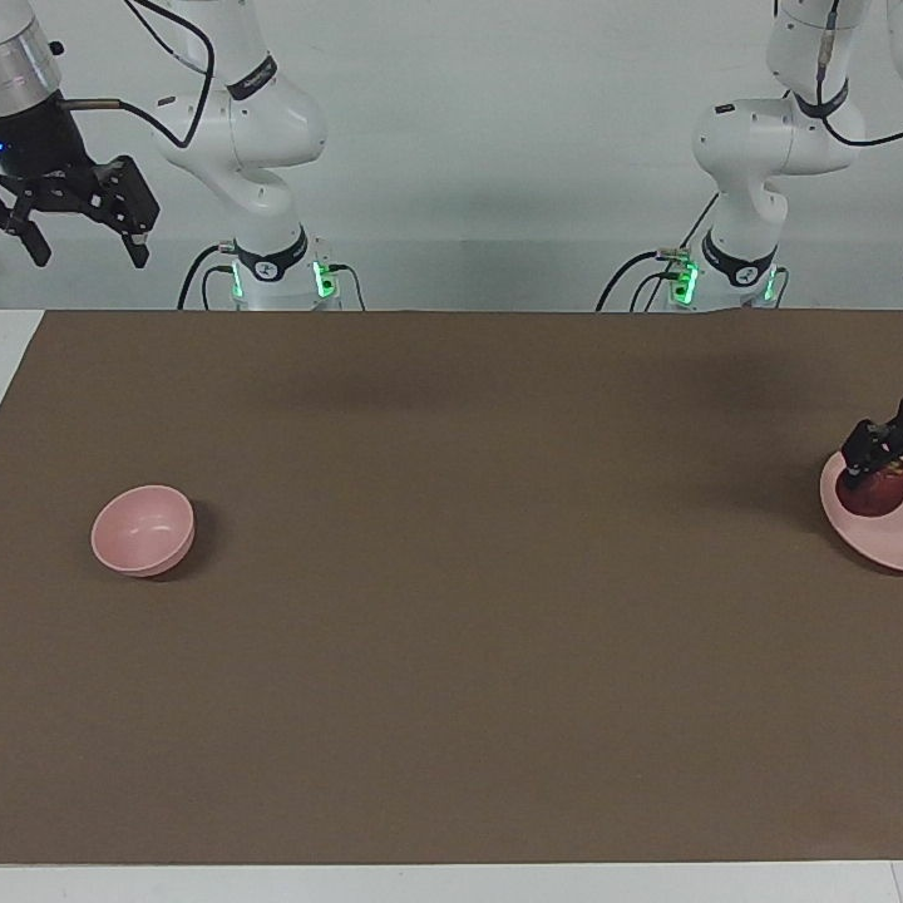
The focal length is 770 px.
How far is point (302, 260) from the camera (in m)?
1.34
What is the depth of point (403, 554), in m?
0.98
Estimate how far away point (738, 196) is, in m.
1.20
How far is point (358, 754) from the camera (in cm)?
83.8
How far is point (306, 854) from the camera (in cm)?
77.8
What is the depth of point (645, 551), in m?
0.99
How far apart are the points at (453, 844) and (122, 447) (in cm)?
69.0
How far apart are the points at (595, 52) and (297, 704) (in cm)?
135.3
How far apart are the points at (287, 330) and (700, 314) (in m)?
0.73
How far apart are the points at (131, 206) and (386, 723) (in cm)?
58.1
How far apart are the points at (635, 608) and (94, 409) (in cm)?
81.0
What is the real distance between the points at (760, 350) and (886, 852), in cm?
69.7
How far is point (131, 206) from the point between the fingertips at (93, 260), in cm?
9.6
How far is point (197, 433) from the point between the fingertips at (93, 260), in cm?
41.2
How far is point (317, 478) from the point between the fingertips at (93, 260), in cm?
41.9
